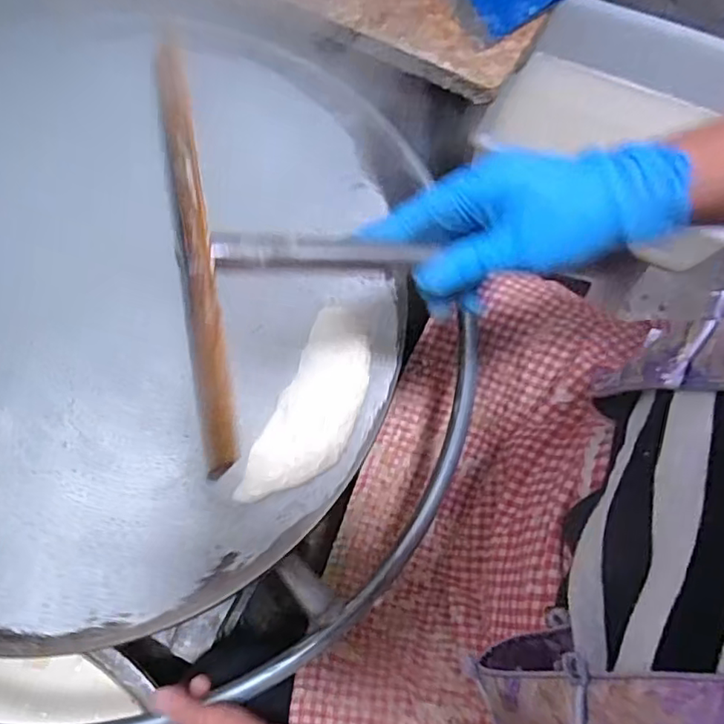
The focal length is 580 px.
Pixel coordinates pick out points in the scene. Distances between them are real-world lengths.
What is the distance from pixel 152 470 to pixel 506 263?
28.4 centimetres

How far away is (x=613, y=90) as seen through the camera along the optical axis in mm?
1033

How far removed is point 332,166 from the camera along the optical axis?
2.025 feet

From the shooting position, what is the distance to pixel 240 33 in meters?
0.69

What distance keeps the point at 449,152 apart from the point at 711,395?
1.972 feet

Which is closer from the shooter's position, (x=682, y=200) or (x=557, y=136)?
(x=682, y=200)

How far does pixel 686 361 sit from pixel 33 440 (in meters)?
0.43

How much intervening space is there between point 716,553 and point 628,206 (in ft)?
0.65

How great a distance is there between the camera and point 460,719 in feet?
1.37

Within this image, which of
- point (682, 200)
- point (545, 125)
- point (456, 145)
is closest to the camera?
point (682, 200)

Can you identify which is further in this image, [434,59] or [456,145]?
[456,145]

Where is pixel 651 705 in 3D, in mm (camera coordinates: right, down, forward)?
(102, 125, 205)

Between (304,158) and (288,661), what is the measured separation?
0.49m

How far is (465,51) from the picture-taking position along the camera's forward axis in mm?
667

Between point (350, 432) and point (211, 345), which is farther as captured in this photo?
point (350, 432)

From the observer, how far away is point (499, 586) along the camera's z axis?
17.48 inches

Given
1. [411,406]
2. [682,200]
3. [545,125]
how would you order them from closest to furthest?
[682,200] < [411,406] < [545,125]

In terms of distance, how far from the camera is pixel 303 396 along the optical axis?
44.5 centimetres

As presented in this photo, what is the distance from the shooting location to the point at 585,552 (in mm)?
309

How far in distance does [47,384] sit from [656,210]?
429 mm

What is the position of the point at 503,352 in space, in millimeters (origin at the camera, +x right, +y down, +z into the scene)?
(131, 0, 600)

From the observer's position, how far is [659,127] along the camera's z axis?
3.643 feet

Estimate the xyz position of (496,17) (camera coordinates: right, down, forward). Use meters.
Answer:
(0.123, -0.328, 0.680)
